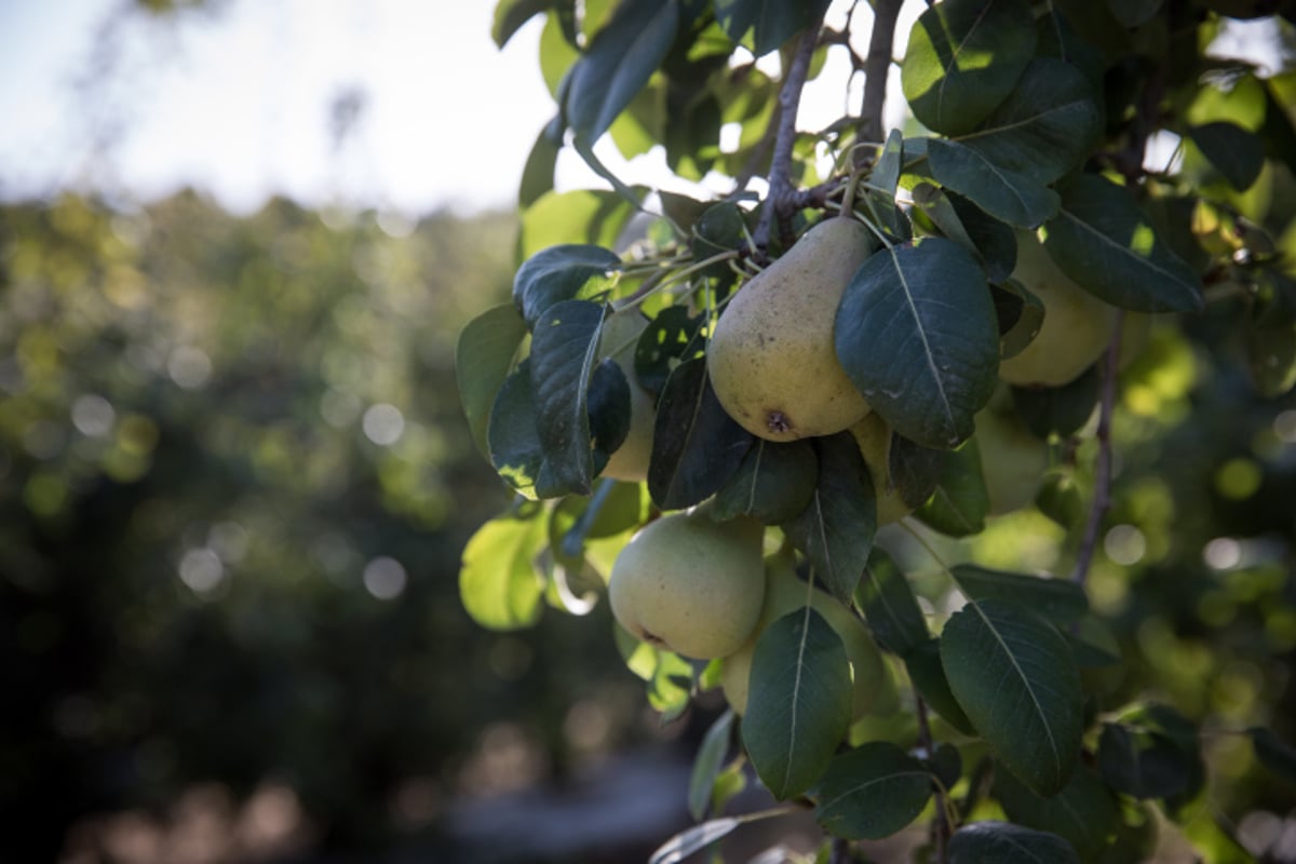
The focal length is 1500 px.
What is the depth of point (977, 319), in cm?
53.2
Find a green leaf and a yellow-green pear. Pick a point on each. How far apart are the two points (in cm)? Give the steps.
Green leaf: at (921, 338), depth: about 53.4 cm
Yellow-green pear: at (792, 339), depth: about 56.0 cm
Offset in the image plane: about 4.4 cm
Depth offset = 56.0 - 53.4 = 2.6 cm
Straight-line distance = sqrt(offset in the image plane^2 + depth offset^2) = sqrt(4.4^2 + 2.6^2) = 5.1 cm
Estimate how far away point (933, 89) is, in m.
0.626
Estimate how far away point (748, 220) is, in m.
0.650
